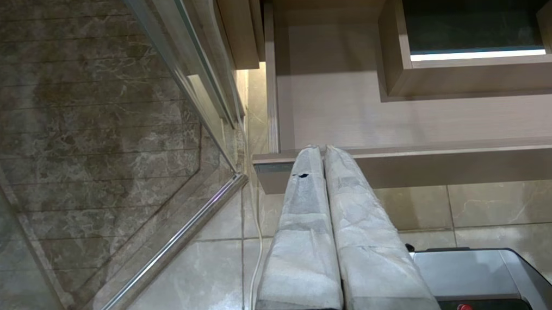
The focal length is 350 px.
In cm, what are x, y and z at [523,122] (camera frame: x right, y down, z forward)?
(50.5, -6.7, 70.8)

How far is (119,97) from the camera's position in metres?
0.953

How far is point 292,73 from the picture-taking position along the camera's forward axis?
737mm

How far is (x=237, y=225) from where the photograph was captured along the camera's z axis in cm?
86.8

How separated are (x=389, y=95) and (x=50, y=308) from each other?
2.846 ft

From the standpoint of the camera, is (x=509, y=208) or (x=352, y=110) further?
(x=509, y=208)

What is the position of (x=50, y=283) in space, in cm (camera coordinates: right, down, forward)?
(-51.5, 29.4, 81.2)

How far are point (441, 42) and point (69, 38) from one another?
3.132 feet

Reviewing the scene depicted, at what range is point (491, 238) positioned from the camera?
0.861 meters

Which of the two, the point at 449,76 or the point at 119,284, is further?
the point at 119,284

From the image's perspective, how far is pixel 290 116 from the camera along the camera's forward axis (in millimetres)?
710

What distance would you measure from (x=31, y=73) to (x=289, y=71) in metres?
0.715

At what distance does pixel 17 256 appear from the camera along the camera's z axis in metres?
0.817

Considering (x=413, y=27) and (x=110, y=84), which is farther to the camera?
(x=110, y=84)

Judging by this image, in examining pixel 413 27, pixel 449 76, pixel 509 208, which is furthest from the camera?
pixel 509 208

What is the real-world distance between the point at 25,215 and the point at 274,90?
68.5cm

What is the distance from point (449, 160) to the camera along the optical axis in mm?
551

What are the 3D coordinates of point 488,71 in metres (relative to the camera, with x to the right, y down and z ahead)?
(0.397, -0.156, 0.656)

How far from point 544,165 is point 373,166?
314 millimetres

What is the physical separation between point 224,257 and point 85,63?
2.103 feet

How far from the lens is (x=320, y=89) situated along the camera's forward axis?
727 millimetres

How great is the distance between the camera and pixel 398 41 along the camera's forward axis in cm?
64.4

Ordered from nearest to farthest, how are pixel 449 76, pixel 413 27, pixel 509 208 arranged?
pixel 449 76
pixel 413 27
pixel 509 208
